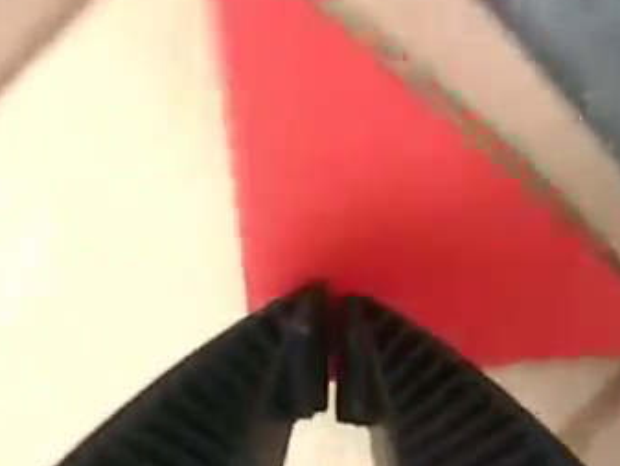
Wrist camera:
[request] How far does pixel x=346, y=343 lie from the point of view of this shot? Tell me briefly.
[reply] 11.2 cm from the camera.
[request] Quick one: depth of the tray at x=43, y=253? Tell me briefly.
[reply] It's roughly 13.1 cm from the lens.
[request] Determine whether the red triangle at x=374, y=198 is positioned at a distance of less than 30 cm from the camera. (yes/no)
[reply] yes
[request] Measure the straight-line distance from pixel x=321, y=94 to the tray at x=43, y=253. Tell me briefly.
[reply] I get 4.9 cm.
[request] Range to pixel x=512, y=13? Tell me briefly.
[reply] 12.4 cm.
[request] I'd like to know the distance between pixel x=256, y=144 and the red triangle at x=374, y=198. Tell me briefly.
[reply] Roughly 2.0 cm.
